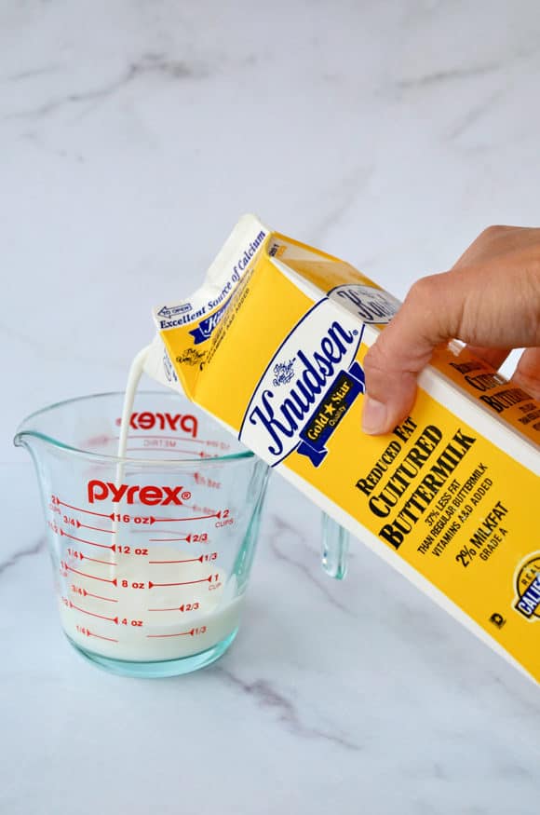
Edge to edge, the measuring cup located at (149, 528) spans 130 mm.
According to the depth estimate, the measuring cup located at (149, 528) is 656 mm from the camera.
